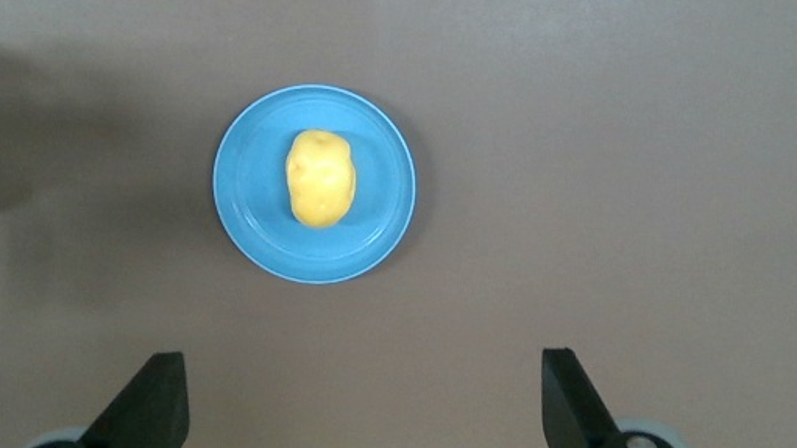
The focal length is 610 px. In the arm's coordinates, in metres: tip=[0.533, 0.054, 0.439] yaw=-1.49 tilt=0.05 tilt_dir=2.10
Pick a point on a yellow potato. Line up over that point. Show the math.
Yellow potato: pixel (318, 161)
Where the gripper would land: (409, 140)
Offset right in the image: about -0.080 m
Offset up in the image: about -0.012 m
Image right, in the arm's axes = (cos(yaw), sin(yaw)) = (cos(-1.49), sin(-1.49)) = (0.081, -0.997)
Image up, in the arm's axes = (-sin(yaw), cos(yaw)) = (0.997, 0.081)
Move = offset right * image right + offset up * image up = -0.080 * (0.081, -0.997) + (-0.012) * (0.997, 0.081) = (-0.018, 0.079) m
Target = tip + move = (0.533, 0.054) + (-0.018, 0.079) = (0.515, 0.133) m
Distance to move = sqrt((-0.018)^2 + 0.079^2) = 0.081 m
Lined up already (within 0.02 m)? 0.081 >= 0.02, so no
